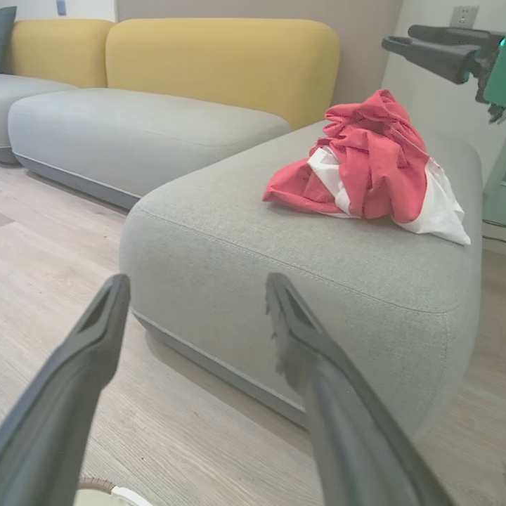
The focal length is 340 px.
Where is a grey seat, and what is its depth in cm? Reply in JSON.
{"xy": [251, 253], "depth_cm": 50.7}
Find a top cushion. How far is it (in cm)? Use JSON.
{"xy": [220, 211], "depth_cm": 57.2}
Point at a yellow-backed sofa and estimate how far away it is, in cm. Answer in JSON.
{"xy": [217, 64], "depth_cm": 147.6}
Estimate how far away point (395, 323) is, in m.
0.418
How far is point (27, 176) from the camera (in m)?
1.642
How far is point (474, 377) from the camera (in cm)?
73.9
